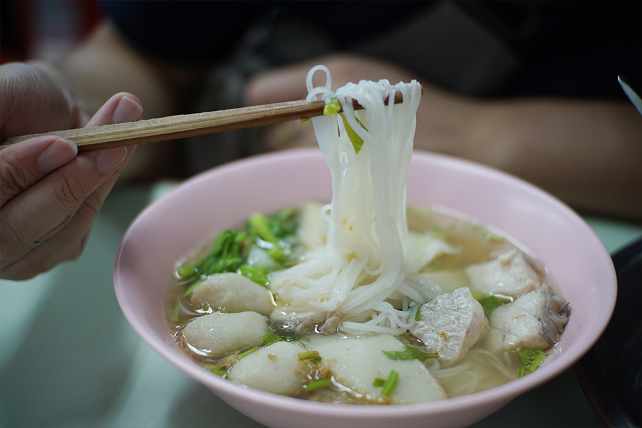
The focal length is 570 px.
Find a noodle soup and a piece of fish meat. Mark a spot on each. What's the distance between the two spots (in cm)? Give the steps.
Noodle soup: at (311, 325), depth ≈ 23.1 cm
Piece of fish meat: at (373, 365), depth ≈ 20.5 cm
Gap in the image plane ≈ 2.5 cm
Depth gap = 23.1 − 20.5 = 2.6 cm
Straight-line distance = √(gap in the image plane² + depth gap²) = √(2.5² + 2.6²) = 3.6 cm
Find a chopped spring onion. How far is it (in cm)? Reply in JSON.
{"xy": [409, 354], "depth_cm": 21.4}
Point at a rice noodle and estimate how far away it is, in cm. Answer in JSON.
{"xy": [361, 212], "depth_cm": 24.6}
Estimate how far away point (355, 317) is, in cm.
23.6
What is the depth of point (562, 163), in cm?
35.6
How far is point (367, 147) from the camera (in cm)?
23.6
